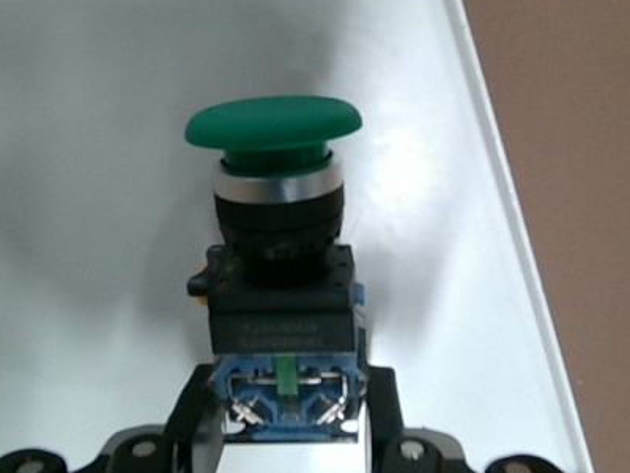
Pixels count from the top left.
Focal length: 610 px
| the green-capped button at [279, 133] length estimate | 35 millimetres |
